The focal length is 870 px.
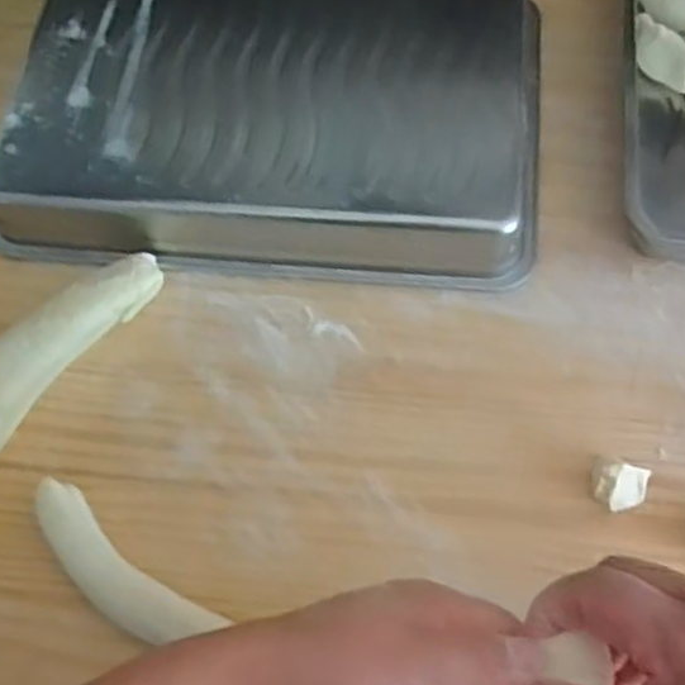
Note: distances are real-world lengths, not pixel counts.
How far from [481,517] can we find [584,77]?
11.44 inches

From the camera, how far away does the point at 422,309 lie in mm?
490

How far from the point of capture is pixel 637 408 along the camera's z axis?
18.09 inches

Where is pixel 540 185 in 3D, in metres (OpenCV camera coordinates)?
(0.118, -0.094, 0.520)

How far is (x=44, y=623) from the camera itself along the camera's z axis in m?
0.421

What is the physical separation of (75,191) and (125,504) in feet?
0.583

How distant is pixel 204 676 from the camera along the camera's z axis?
0.950 feet

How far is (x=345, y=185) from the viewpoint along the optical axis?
1.583ft

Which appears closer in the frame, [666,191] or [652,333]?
[652,333]

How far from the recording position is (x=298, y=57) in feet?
1.711

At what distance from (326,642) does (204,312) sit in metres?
0.243

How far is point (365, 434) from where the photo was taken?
0.463 metres

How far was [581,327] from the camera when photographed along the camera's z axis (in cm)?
47.8

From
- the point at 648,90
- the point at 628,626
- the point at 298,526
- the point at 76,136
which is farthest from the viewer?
the point at 648,90

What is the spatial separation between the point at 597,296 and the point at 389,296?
0.376 ft

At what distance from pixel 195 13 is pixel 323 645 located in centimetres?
40.4

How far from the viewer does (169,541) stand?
1.437 ft

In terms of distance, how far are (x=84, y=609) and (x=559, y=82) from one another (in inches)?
16.26

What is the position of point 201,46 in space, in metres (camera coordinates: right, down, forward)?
(-0.086, -0.182, 0.529)

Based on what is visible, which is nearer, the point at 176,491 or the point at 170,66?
the point at 176,491

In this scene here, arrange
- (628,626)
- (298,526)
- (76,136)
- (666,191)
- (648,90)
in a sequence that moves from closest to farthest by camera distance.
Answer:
(628,626) < (298,526) < (76,136) < (648,90) < (666,191)

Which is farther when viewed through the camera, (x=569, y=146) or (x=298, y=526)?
(x=569, y=146)

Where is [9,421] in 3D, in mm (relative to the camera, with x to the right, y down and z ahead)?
(-178, 42, 464)
